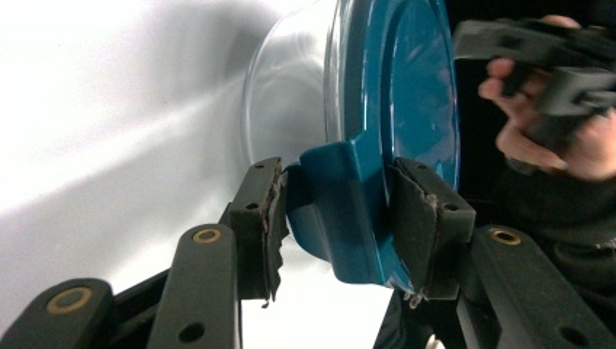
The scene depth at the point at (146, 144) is 12.5 centimeters.
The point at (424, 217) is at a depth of 7.6 centimeters.
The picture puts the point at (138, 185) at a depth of 11.9 centimeters.
